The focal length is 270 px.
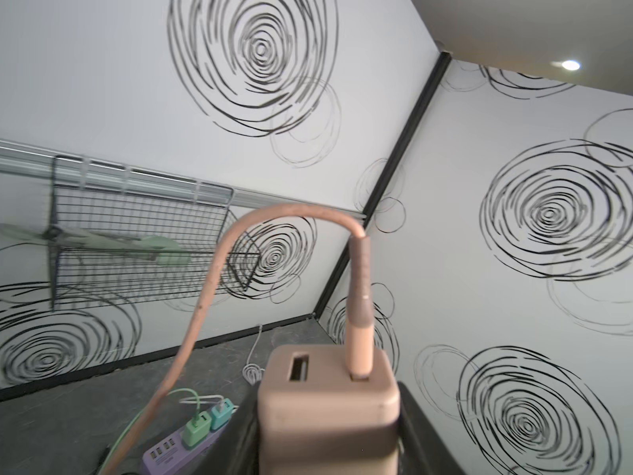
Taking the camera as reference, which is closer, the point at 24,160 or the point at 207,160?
the point at 24,160

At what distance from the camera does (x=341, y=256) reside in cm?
100.8

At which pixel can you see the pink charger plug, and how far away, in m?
(327, 415), 0.069 m

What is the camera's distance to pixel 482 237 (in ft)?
2.309

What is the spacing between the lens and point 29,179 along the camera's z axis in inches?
16.14

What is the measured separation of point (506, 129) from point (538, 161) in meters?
0.113

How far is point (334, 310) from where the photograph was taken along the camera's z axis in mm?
1058

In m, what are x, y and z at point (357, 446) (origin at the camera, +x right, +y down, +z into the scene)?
(0.011, 0.052, 0.070)

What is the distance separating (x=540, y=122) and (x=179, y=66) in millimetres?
793

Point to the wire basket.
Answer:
(138,242)

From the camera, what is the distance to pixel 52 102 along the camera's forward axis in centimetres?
37.9

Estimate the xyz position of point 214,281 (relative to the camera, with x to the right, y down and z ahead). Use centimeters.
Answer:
(-4.2, 1.7, 11.1)

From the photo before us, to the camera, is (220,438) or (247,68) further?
(247,68)

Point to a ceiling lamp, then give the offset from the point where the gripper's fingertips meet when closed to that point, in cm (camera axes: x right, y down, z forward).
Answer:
(570,64), offset (55.9, -40.9, 46.8)

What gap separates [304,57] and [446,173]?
50.4 cm

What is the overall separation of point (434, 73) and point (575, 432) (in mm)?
932

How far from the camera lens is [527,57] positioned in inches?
23.98

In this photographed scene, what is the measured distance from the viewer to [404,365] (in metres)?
0.845

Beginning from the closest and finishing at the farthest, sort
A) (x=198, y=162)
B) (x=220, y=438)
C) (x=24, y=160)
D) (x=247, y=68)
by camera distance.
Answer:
1. (x=220, y=438)
2. (x=24, y=160)
3. (x=247, y=68)
4. (x=198, y=162)

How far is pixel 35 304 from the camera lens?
1.630 ft
